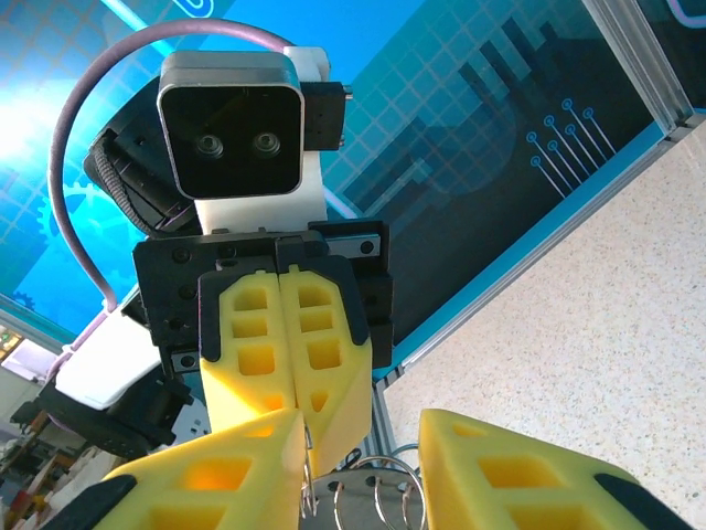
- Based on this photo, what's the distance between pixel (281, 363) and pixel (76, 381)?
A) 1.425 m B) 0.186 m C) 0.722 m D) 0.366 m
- D
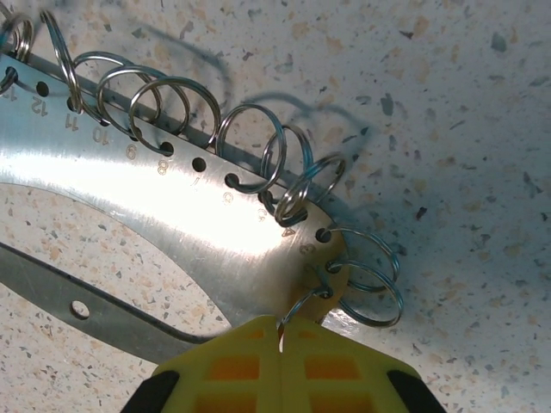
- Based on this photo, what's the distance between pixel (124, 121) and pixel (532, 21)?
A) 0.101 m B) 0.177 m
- A
